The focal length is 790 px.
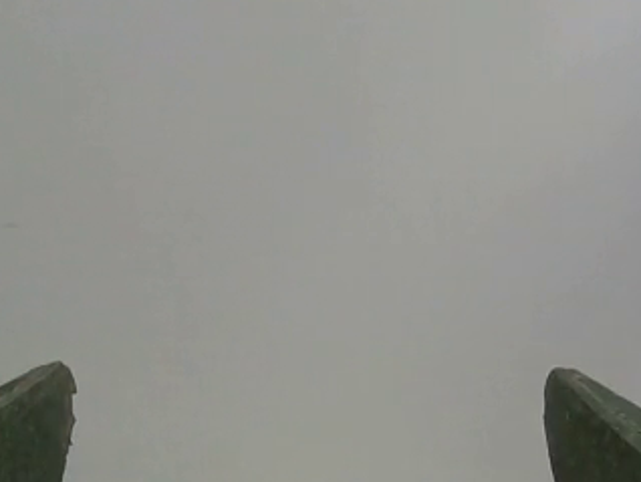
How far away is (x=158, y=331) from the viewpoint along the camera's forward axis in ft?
1.788

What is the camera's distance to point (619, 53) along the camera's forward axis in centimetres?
65.0

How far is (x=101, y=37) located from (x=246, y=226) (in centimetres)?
15.5

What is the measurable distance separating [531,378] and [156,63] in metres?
0.443

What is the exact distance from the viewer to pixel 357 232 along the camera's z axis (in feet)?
1.940

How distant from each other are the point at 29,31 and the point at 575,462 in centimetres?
41.7

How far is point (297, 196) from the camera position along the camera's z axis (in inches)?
22.06

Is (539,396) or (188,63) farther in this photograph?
(539,396)

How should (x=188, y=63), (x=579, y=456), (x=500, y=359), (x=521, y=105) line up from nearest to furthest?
1. (x=579, y=456)
2. (x=188, y=63)
3. (x=521, y=105)
4. (x=500, y=359)

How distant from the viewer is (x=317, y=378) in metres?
0.614

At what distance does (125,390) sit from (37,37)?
23.7cm

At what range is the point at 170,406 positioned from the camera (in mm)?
565

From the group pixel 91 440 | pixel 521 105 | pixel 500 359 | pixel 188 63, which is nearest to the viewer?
pixel 188 63

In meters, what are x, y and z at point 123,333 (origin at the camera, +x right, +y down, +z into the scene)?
(-0.132, 0.063, 0.535)

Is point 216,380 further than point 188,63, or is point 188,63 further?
point 216,380

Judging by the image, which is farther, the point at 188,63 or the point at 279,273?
the point at 279,273

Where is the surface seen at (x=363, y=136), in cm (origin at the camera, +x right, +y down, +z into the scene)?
(3.1, -7.4, 56.7)

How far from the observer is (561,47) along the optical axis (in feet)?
2.036

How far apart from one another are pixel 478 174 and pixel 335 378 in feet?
0.643

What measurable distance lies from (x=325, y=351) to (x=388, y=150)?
0.161 metres

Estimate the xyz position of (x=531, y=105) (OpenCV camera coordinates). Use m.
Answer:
(0.166, -0.106, 0.624)

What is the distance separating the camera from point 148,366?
1.800ft

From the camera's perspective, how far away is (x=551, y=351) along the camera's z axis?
0.724 meters
